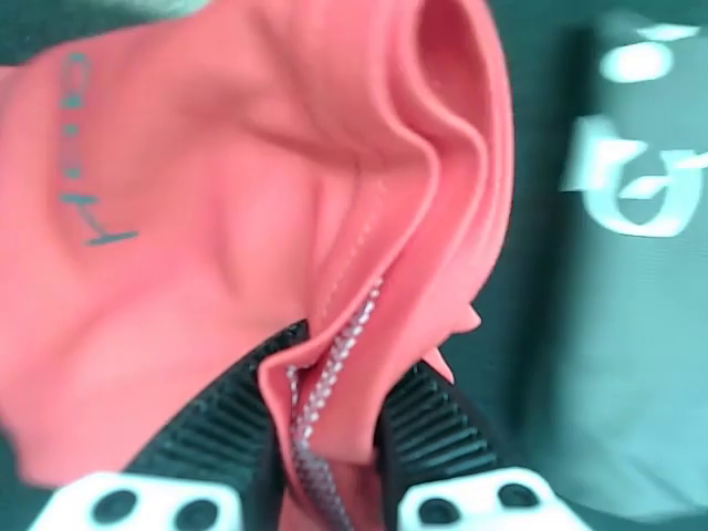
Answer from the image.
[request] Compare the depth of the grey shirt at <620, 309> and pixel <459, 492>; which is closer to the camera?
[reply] Pixel <459, 492> sits closer.
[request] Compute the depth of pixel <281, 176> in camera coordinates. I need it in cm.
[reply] Estimated at 13.4cm.
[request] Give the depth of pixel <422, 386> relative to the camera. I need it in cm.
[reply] It's roughly 10.4cm from the lens.
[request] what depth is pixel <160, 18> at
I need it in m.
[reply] 0.148m from the camera.
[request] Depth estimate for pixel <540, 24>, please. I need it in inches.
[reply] Somewhere near 5.9in.
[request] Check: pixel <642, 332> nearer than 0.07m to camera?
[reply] No
